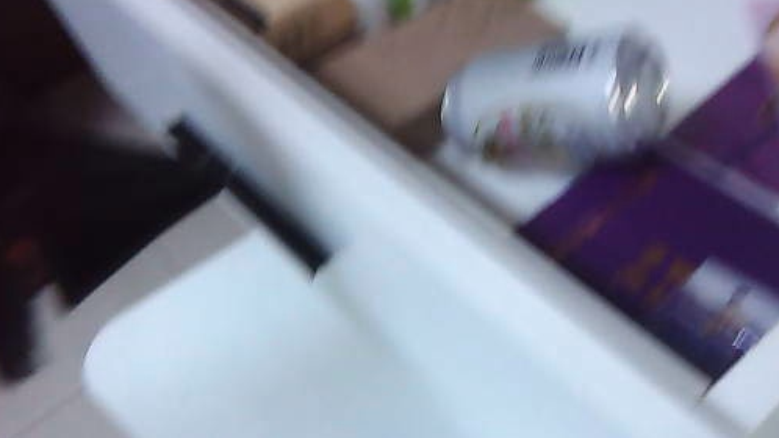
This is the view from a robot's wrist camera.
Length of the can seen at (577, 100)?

12.3 centimetres

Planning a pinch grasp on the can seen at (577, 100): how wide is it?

6.0 centimetres

